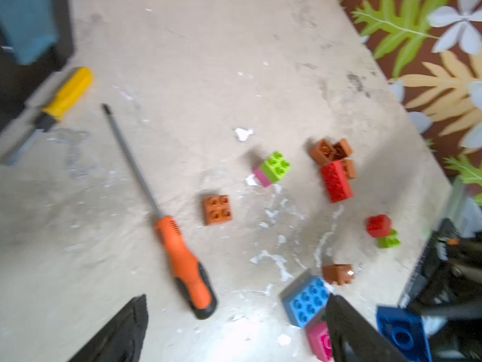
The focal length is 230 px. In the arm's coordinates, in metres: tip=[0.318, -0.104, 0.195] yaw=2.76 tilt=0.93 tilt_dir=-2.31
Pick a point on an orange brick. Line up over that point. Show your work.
Orange brick: pixel (217, 210)
Going straight down, the gripper lands at: (168, 291)
Offset right in the picture ≈ 0.046 m
Offset up in the picture ≈ 0.086 m
Picture right, in the arm's axes = (cos(yaw), sin(yaw)) = (cos(2.76), sin(2.76)) = (-0.928, 0.372)
Picture up, in the arm's axes = (-sin(yaw), cos(yaw)) = (-0.372, -0.928)
Move = offset right × picture right + offset up × picture up = 0.046 × (-0.928, 0.372) + 0.086 × (-0.372, -0.928) = (-0.075, -0.063) m
Target = tip + move = (0.318, -0.104) + (-0.075, -0.063) = (0.243, -0.167) m
Distance to move = √((-0.075)² + (-0.063)²) = 0.098 m
Lined up before the move (within 0.02 m)? 0.098 ≥ 0.02, so no
